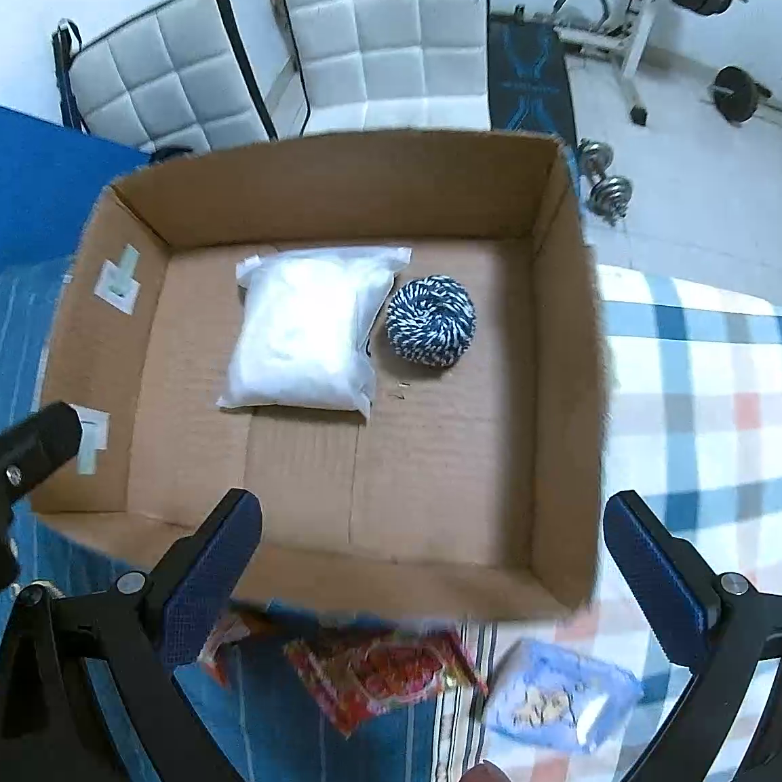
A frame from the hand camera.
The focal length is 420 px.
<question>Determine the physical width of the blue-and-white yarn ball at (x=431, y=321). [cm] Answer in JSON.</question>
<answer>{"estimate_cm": 5.5}</answer>
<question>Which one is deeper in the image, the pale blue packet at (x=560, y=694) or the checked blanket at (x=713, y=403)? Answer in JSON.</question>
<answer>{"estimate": "checked blanket"}</answer>
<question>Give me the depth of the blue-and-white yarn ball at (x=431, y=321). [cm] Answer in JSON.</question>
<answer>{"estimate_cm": 24.2}</answer>
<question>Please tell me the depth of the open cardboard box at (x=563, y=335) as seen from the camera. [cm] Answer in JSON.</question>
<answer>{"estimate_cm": 22.2}</answer>
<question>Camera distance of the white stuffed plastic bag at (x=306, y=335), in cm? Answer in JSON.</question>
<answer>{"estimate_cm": 24.2}</answer>
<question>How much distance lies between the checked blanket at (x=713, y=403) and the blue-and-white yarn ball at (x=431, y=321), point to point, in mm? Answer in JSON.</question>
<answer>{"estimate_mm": 225}</answer>
